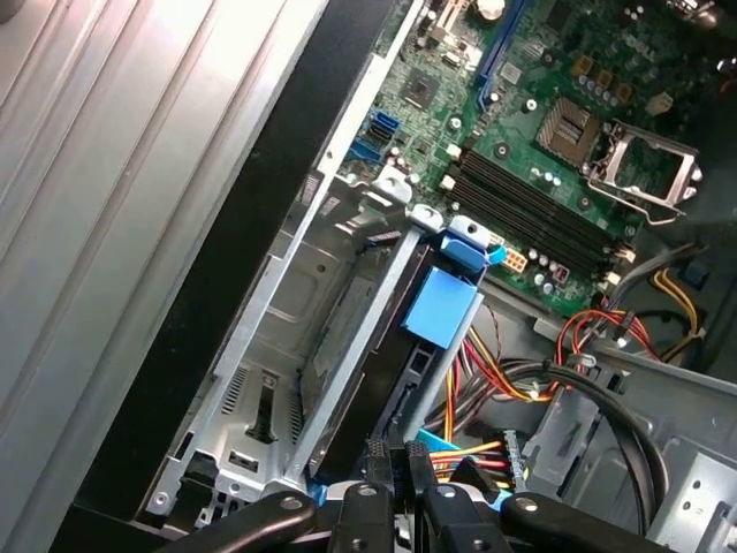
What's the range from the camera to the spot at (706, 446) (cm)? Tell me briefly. Seen from the camera, the spot at (706, 446) lies at a depth of 22.5 centimetres.
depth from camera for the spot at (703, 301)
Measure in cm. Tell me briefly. The spot at (703, 301) sits 36.9 centimetres from the camera.
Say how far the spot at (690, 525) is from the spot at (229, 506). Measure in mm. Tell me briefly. Measured point to point, the spot at (690, 525) and the spot at (229, 506) are 193 millimetres apart.
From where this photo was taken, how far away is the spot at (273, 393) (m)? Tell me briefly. From where the picture was taken, the spot at (273, 393) is about 0.282 metres away.
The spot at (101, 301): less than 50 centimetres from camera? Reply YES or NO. YES
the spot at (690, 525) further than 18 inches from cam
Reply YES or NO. NO
